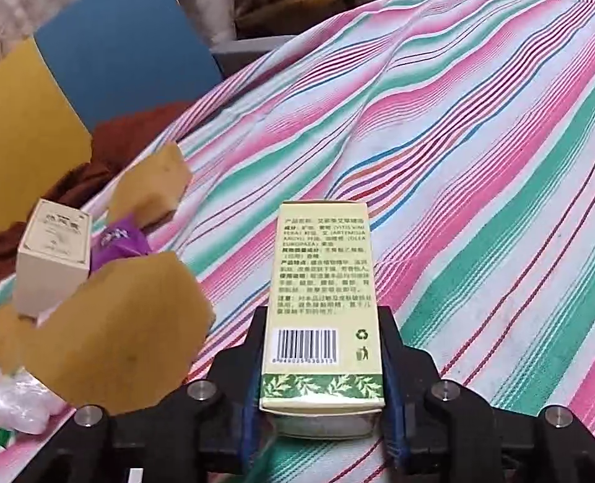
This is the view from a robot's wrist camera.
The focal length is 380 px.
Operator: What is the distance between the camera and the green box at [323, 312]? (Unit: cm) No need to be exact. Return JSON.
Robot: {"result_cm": 10}
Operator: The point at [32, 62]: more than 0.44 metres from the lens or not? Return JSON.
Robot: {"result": true}
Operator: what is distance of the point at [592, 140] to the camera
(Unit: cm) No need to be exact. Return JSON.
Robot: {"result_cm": 14}
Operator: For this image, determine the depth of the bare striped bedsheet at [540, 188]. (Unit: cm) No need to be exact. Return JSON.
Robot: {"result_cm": 14}
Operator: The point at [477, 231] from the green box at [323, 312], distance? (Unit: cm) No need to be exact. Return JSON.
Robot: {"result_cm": 8}
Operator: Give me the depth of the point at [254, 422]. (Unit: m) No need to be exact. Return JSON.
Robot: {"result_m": 0.08}
